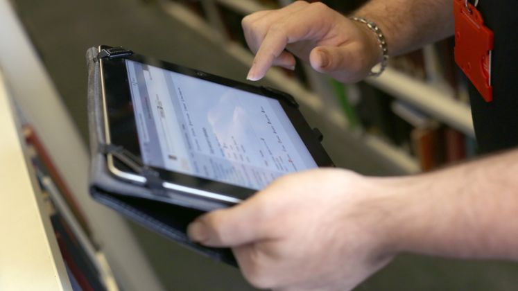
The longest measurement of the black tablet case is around 226 mm.
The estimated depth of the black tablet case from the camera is 752 mm.
